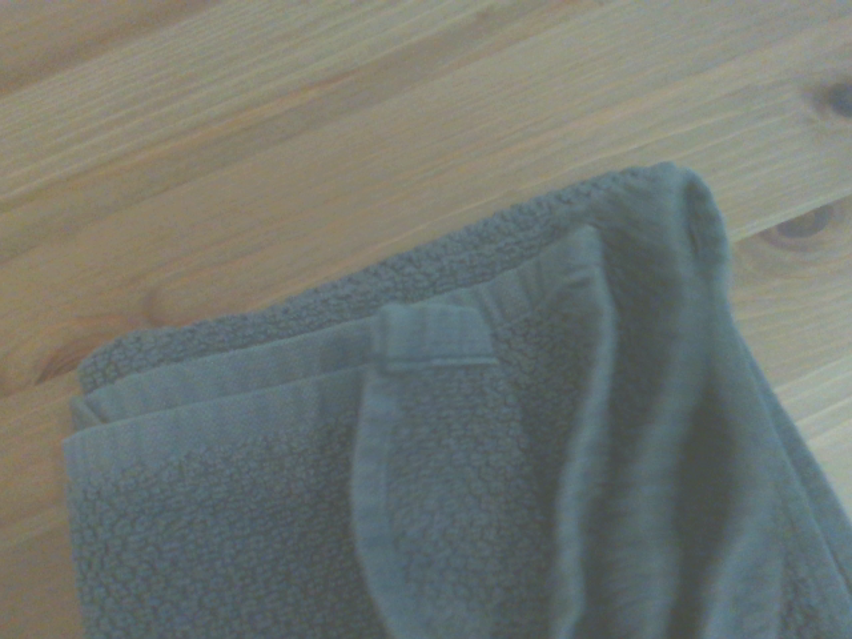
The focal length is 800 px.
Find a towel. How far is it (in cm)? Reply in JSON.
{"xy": [515, 429], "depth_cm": 25.5}
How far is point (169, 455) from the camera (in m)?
0.252
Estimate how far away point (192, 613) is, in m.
0.242
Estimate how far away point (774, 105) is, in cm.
27.7
